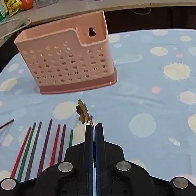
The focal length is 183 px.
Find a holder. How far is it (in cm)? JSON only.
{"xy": [67, 56], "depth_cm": 34.9}
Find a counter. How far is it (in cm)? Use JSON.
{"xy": [123, 5], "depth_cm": 68.1}
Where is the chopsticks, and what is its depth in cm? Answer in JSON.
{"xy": [44, 149], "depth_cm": 30.7}
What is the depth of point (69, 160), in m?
0.09
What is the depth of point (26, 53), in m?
0.35
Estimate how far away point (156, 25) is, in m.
0.83
